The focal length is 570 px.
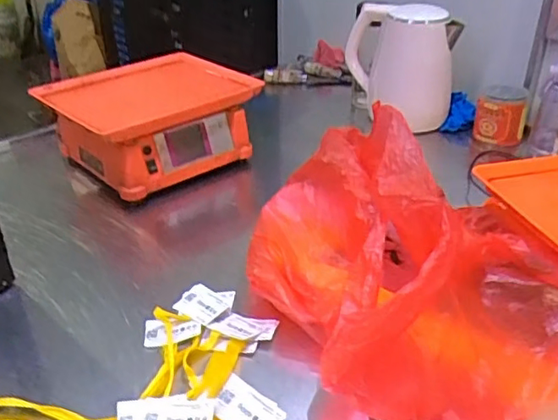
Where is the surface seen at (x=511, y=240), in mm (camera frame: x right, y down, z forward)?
(233, 30, 576)

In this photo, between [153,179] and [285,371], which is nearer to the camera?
[285,371]

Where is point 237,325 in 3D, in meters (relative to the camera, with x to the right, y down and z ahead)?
(-0.045, 0.126, 0.628)

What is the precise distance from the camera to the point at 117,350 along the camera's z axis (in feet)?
1.973

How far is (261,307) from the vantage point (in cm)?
69.4

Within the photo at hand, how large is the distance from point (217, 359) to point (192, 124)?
500 mm

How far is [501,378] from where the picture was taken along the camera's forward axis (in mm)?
490

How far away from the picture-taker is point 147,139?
87.2cm

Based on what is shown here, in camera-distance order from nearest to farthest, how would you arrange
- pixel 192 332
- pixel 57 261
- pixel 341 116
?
1. pixel 192 332
2. pixel 57 261
3. pixel 341 116

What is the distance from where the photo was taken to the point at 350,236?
646mm

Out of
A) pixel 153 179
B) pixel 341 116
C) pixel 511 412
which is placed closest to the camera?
pixel 511 412

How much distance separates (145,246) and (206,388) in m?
0.299

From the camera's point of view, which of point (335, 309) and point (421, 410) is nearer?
point (421, 410)

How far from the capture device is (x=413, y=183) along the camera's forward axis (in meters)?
0.565

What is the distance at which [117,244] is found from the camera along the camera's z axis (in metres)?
0.792

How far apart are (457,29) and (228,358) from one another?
0.761 meters

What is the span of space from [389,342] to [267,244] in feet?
0.842

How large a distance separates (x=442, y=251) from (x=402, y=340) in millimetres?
80

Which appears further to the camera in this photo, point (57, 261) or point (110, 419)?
point (57, 261)

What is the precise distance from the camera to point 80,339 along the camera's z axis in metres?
0.625

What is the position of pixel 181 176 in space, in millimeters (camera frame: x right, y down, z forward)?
(-159, -54, 934)

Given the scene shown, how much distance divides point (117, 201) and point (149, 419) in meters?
0.467

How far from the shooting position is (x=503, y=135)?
1.025 m
